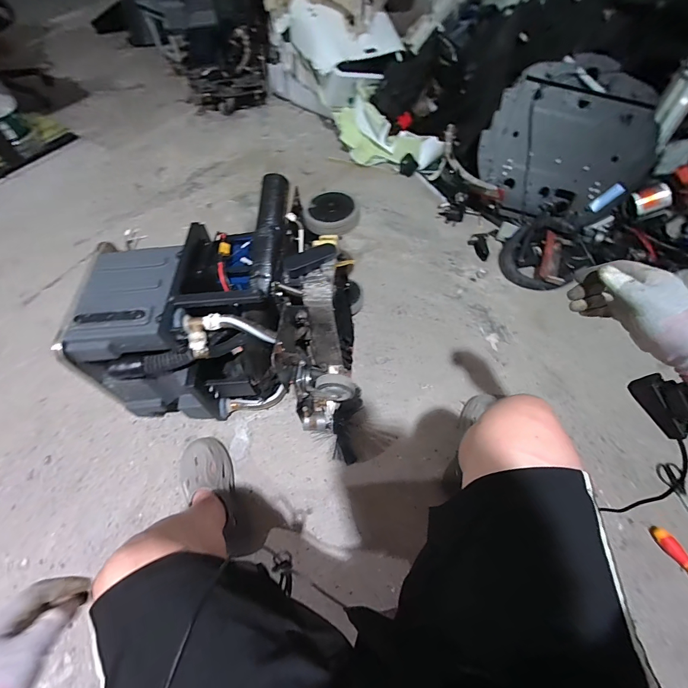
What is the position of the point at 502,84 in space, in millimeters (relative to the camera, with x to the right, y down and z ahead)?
(519, -852, 1159)

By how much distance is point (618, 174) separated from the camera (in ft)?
3.534

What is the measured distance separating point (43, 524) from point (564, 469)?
3.826ft

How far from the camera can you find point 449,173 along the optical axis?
1294 millimetres

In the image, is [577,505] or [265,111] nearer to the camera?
[577,505]

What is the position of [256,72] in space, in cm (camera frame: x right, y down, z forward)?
(-46.4, -144.0, 187.4)

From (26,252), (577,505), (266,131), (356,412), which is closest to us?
(577,505)

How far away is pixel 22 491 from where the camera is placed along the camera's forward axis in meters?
0.942

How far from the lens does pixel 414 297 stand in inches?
48.09

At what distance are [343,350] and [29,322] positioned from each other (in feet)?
3.747

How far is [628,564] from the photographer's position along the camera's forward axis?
0.802 metres

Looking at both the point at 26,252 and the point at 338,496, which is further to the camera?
the point at 26,252

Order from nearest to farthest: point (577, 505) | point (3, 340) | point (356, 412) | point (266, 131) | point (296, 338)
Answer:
point (577, 505), point (296, 338), point (356, 412), point (3, 340), point (266, 131)

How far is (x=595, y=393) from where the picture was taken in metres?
0.983

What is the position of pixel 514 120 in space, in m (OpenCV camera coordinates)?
(0.546, -0.716, 1.129)

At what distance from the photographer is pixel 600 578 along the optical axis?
0.382 m

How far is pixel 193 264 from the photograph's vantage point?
0.842 meters

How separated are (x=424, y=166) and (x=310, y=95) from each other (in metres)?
0.745

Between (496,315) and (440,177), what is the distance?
58.2 centimetres

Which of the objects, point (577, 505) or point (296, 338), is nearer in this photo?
point (577, 505)

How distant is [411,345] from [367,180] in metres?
0.783

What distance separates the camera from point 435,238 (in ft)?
4.330

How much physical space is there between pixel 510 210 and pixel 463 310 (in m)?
0.422
